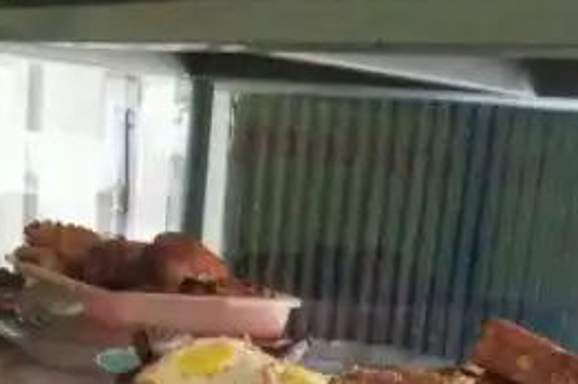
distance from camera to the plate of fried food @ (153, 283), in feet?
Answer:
7.3 ft
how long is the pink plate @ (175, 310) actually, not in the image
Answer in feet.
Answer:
0.9 ft
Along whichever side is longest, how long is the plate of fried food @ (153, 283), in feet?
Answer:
0.9 ft
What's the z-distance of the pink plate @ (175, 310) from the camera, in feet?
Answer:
7.1 ft
